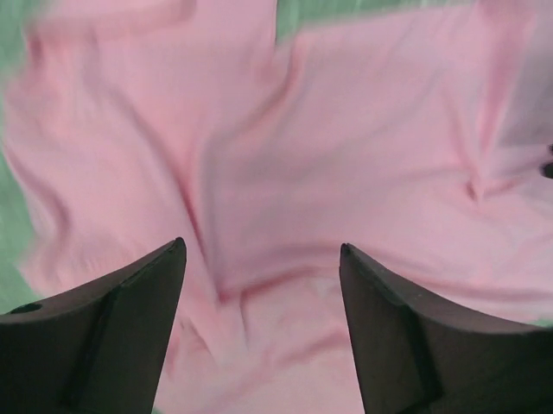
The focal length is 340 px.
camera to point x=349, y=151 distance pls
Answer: 31.2cm.
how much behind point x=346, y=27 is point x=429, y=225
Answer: 6.7cm.
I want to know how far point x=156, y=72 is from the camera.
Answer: 25.7cm.
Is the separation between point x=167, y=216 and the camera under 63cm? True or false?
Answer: True.
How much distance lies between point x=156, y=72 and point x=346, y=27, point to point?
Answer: 16.2cm.
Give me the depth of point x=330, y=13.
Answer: 28.3cm.
